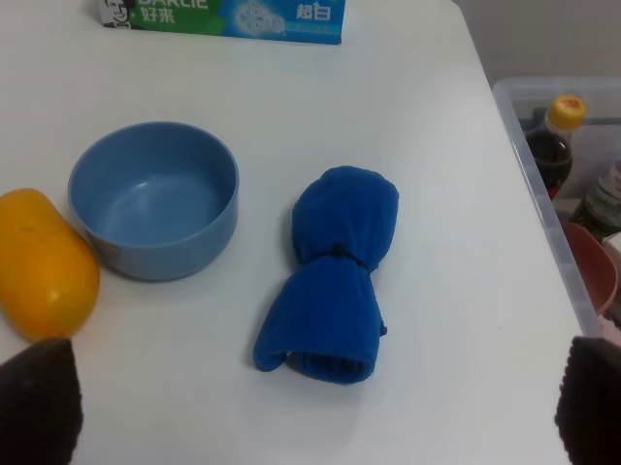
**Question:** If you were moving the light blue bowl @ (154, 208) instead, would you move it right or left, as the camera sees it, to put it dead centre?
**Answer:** right

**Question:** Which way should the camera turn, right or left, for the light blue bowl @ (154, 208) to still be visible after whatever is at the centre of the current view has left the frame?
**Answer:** left

